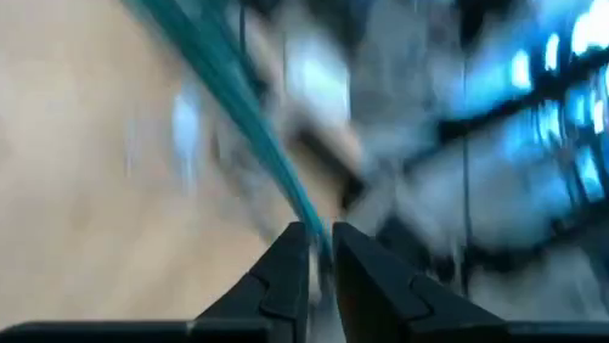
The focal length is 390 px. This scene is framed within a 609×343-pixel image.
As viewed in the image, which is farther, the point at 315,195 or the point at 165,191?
the point at 315,195

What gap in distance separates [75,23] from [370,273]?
1.629 ft

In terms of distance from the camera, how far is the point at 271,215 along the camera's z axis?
0.519 metres

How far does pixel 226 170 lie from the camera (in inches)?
19.62

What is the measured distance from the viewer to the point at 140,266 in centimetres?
37.0

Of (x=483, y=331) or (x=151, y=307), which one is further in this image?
(x=151, y=307)

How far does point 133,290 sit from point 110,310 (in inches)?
1.07

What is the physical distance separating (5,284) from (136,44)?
12.53 inches

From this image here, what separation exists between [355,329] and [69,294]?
0.321 m

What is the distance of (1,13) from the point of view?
1.252 ft

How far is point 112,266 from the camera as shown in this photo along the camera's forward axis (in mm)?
352

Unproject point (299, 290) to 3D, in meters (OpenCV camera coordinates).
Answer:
(-0.001, 0.021, 0.069)

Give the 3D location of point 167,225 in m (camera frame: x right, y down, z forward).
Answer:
(-0.145, 0.057, 0.408)

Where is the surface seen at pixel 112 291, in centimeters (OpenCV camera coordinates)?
(-17.3, 10.8, 34.4)

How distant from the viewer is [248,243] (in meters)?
0.473

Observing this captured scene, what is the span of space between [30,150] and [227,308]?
1.231 feet

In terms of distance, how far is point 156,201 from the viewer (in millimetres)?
413

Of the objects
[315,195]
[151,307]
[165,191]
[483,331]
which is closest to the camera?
[483,331]

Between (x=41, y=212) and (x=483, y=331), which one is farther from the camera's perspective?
(x=41, y=212)

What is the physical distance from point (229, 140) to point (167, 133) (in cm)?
8.9

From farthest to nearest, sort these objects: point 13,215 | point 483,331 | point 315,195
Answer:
point 315,195
point 13,215
point 483,331

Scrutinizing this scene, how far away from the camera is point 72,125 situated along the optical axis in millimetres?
383

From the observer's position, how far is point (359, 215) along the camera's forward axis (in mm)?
625
